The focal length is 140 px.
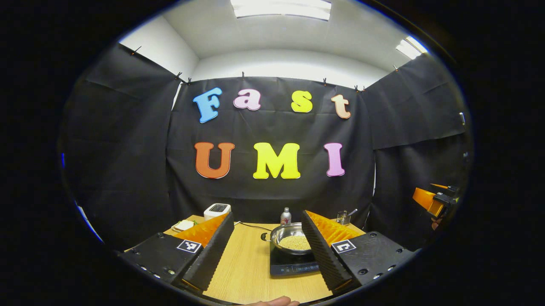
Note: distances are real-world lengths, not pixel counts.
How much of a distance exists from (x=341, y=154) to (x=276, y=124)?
1.918 ft

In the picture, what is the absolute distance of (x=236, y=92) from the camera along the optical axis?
1.084 metres

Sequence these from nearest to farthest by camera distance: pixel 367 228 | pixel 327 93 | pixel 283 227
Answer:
pixel 283 227 < pixel 367 228 < pixel 327 93

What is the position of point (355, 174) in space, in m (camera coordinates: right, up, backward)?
(0.671, -0.171, -0.935)

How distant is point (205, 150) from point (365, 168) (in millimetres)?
1297

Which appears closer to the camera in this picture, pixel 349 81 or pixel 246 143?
pixel 246 143

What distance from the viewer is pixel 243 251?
460mm

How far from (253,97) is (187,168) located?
2.804 feet

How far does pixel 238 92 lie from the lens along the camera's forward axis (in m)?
1.084

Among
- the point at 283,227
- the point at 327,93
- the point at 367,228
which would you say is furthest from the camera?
the point at 327,93

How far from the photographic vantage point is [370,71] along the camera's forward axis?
3.980 feet

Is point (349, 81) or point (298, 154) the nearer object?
point (298, 154)

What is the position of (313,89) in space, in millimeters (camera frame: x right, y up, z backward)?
(396, 715, -1129)

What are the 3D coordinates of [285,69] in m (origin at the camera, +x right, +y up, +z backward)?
(0.153, 1.073, -1.206)

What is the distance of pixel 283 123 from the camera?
1.055 m

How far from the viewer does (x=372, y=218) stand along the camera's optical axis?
30.31 inches

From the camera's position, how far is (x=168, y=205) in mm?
750

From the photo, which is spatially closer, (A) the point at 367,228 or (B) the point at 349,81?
(A) the point at 367,228

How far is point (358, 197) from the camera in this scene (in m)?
0.896

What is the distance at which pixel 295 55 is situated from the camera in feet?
4.184

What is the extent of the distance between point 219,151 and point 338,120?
1018 millimetres

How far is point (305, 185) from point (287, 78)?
1129mm

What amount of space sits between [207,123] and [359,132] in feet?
4.235
